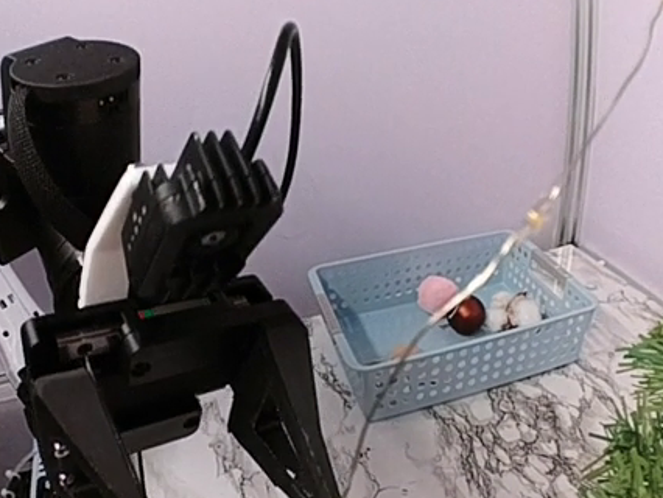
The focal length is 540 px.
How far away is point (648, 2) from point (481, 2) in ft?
0.801

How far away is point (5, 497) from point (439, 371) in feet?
1.558

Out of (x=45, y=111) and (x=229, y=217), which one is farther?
(x=45, y=111)

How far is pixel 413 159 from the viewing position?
2.410 feet

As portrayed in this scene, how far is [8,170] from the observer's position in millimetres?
240

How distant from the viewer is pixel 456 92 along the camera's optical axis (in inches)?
28.18

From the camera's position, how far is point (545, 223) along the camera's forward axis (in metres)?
0.870

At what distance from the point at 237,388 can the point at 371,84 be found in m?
0.531

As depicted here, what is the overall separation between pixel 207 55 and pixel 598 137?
1.994 ft

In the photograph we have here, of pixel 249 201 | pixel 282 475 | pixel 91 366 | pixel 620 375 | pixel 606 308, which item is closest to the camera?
pixel 249 201

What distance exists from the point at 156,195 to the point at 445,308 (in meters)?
0.576

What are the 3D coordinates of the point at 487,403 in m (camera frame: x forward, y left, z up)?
(0.548, -0.171, -0.165)

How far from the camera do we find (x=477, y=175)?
0.784 metres

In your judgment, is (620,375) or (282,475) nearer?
(282,475)

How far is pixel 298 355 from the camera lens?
198mm

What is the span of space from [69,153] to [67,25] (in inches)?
16.53

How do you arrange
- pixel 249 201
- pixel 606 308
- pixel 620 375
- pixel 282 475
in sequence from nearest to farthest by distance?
pixel 249 201 < pixel 282 475 < pixel 620 375 < pixel 606 308

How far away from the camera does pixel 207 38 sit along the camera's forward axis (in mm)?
572

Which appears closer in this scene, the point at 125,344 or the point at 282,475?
the point at 125,344

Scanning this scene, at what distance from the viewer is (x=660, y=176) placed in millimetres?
676

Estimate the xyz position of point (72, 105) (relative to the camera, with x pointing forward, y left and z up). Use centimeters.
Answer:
(18.3, 9.8, 5.6)

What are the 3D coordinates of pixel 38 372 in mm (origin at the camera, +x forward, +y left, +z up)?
(159, 99, -41)

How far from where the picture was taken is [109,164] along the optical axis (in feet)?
0.667
